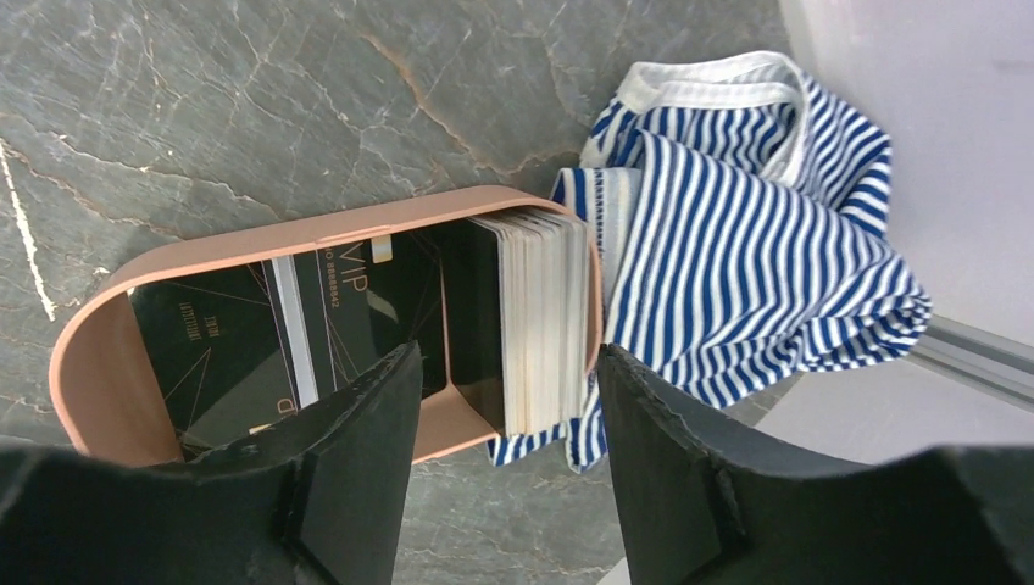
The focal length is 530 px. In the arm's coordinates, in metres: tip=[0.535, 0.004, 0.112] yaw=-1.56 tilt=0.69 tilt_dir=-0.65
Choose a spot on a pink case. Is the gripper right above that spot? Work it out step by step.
Pink case: at (105, 395)
Going straight down, the gripper lands at: (420, 271)
Error right in the picture: about -0.111 m
Error up in the picture: about -0.022 m
Picture right, in the arm's axes = (cos(yaw), sin(yaw)) = (cos(-1.56), sin(-1.56)) = (0.011, -1.000)
Picture up, in the arm's axes = (-sin(yaw), cos(yaw)) = (1.000, 0.011)
Move = error right * picture right + error up * picture up = -0.111 * (0.011, -1.000) + (-0.022) * (1.000, 0.011) = (-0.023, 0.111) m
Goal = tip + move = (0.535, 0.004) + (-0.023, 0.111) = (0.512, 0.115) m
Length of the move = sqrt((-0.023)^2 + 0.111^2) = 0.113 m
Lined up (within 0.02 m)? 0.113 >= 0.02, so no
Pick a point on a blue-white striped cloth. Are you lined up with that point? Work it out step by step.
Blue-white striped cloth: at (727, 188)
Going straight down, the gripper lands at: (420, 271)
Error right in the picture: about 0.142 m
Error up in the picture: about 0.027 m
Picture right, in the arm's axes = (cos(yaw), sin(yaw)) = (cos(-1.56), sin(-1.56)) = (0.011, -1.000)
Picture up, in the arm's axes = (-sin(yaw), cos(yaw)) = (1.000, 0.011)
Move = error right * picture right + error up * picture up = 0.142 * (0.011, -1.000) + 0.027 * (1.000, 0.011) = (0.029, -0.142) m
Goal = tip + move = (0.535, 0.004) + (0.029, -0.142) = (0.564, -0.138) m
Length of the move = sqrt(0.029^2 + (-0.142)^2) = 0.145 m
Lined up (within 0.02 m)? 0.145 >= 0.02, so no
